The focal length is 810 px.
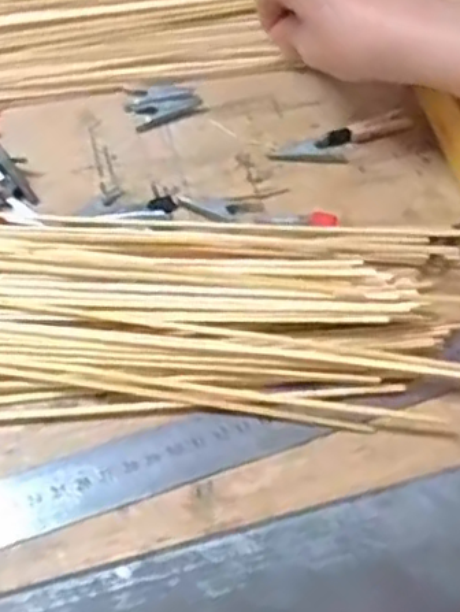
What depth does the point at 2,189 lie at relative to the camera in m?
0.428

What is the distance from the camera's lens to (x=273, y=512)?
0.335 metres

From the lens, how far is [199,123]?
460 mm

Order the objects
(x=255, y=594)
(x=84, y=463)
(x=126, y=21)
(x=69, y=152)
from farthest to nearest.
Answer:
(x=126, y=21), (x=69, y=152), (x=84, y=463), (x=255, y=594)

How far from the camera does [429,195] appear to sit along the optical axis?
420 millimetres

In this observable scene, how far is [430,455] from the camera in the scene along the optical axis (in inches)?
13.60

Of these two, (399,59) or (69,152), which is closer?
(399,59)

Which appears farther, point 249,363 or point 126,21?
point 126,21

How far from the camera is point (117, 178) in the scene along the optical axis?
0.440 m

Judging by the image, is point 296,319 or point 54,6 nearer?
point 296,319

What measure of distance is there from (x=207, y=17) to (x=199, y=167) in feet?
0.398

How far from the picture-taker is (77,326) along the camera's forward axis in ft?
1.216

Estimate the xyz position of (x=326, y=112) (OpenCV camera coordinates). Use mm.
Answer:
(56, -111, 458)

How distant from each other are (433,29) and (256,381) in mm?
181

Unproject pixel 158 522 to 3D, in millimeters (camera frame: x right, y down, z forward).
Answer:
(-29, 85, 335)

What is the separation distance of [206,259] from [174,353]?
4.8 cm

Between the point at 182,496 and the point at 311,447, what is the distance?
0.057m

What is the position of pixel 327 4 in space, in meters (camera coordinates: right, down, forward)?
(0.049, -0.150, 0.389)

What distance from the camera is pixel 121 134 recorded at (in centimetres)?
45.6

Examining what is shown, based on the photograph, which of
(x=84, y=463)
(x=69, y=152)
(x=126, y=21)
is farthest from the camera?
(x=126, y=21)

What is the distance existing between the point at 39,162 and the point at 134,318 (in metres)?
0.133

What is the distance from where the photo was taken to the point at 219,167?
0.442 m

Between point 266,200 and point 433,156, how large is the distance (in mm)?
95
